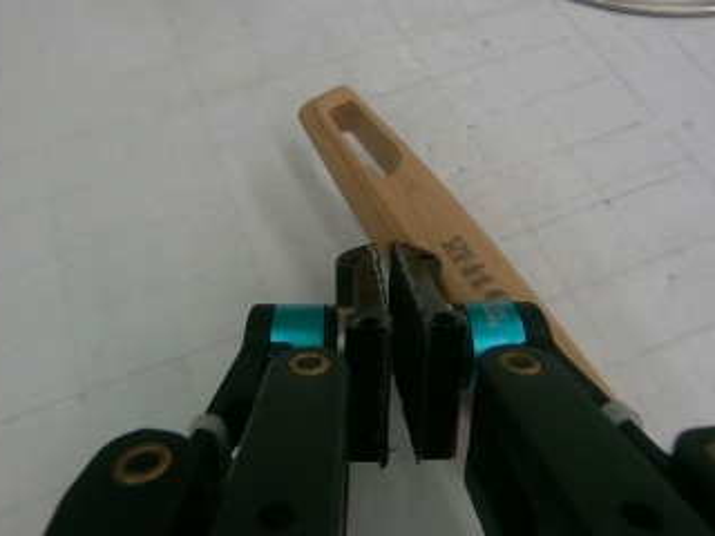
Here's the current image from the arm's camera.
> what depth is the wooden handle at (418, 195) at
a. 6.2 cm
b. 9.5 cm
b
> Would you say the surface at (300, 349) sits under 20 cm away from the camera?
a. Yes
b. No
a
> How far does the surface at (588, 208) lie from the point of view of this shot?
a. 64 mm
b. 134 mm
b
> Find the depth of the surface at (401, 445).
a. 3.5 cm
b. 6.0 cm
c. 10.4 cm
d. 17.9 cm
c
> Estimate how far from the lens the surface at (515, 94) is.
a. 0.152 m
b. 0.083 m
a
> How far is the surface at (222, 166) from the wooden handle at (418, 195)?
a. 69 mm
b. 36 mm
a
